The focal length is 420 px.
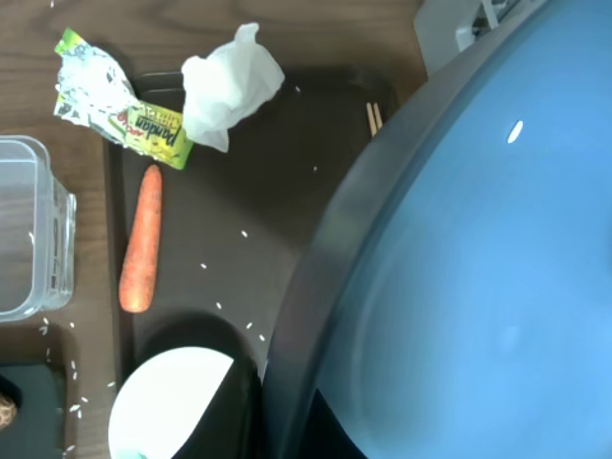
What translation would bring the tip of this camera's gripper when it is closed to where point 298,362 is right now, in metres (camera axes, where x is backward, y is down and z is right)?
(0.025, -0.011, 0.008)

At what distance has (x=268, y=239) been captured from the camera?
0.399m

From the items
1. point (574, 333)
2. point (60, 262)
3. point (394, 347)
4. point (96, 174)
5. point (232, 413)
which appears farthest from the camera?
point (96, 174)

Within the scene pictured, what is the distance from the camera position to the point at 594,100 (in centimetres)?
11.8

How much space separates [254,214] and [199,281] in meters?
0.082

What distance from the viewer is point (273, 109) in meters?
0.428

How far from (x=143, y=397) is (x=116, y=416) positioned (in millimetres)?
32

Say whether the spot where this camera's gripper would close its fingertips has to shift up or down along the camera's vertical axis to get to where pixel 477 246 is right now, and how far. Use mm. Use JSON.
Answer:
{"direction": "up", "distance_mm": 29}

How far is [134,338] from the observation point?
0.356 metres

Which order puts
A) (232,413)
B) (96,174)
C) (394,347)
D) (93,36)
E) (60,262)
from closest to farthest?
(232,413) → (394,347) → (60,262) → (96,174) → (93,36)

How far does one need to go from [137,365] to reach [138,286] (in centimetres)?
7.4

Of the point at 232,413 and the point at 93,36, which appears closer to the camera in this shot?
the point at 232,413

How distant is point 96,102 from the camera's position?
14.10 inches

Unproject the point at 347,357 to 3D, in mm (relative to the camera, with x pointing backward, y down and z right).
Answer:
(-114, 35, 11)

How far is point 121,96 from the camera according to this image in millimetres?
370

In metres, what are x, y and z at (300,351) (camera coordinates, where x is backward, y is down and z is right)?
(-0.071, 0.021, -0.001)

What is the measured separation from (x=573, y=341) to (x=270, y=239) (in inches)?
11.17

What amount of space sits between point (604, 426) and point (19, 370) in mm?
394

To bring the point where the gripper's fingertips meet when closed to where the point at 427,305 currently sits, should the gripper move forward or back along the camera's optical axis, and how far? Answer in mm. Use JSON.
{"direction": "forward", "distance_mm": 26}

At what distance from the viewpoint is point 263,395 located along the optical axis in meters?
0.079

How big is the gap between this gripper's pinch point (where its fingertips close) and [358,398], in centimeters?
3.7

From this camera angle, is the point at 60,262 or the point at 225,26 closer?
the point at 60,262

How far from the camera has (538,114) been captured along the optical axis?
0.373 ft

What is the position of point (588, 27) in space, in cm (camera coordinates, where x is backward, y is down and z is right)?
(-10.5, -4.9, 6.7)

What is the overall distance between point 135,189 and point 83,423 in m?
0.212

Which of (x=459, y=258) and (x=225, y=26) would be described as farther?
(x=225, y=26)

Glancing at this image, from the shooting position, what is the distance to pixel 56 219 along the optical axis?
31.1 centimetres
